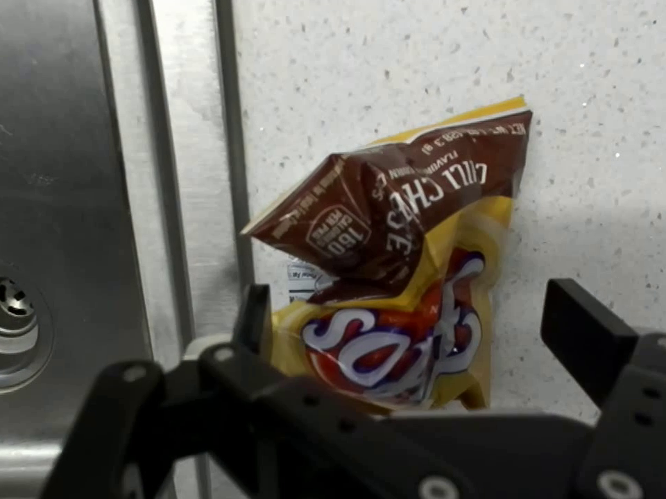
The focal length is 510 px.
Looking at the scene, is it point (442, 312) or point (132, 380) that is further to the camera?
point (442, 312)

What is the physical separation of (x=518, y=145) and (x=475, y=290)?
56 millimetres

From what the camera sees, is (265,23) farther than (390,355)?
Yes

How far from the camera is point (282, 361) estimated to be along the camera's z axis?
0.182m

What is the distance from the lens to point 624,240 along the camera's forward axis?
22.1cm

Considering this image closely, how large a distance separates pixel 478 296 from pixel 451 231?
0.050 meters

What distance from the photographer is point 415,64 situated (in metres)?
0.197

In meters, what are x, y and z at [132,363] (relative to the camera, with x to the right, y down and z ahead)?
(-0.043, 0.024, 0.107)

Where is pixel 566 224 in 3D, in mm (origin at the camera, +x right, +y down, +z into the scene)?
(98, -10, 218)

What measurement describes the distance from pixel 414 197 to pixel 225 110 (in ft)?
0.282

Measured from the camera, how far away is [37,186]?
334 millimetres

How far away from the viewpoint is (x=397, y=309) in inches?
6.95

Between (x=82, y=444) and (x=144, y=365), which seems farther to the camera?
(x=144, y=365)

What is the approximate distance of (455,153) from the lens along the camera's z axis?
17.4 cm

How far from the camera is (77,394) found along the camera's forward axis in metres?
0.380

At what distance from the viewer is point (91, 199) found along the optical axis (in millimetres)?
336

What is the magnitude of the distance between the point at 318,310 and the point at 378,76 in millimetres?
94

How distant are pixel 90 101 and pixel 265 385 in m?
0.286

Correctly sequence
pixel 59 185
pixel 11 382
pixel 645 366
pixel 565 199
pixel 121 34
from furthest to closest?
pixel 11 382
pixel 59 185
pixel 565 199
pixel 121 34
pixel 645 366

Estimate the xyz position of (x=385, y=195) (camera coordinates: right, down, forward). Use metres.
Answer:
(0.017, -0.018, 0.164)

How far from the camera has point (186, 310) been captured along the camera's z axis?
225 mm

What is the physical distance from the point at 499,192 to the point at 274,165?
0.088 m

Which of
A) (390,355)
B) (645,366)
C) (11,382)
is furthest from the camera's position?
(11,382)
